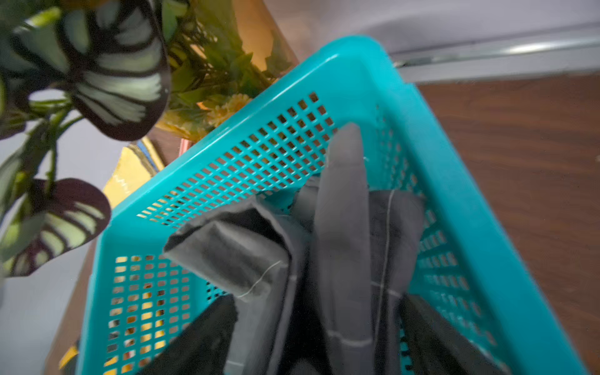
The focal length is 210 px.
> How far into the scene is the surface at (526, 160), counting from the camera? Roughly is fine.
157mm
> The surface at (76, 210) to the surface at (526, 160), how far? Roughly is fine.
288mm
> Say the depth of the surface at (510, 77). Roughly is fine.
175mm
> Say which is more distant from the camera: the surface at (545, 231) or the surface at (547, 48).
the surface at (547, 48)
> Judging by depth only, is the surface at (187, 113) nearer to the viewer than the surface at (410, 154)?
no
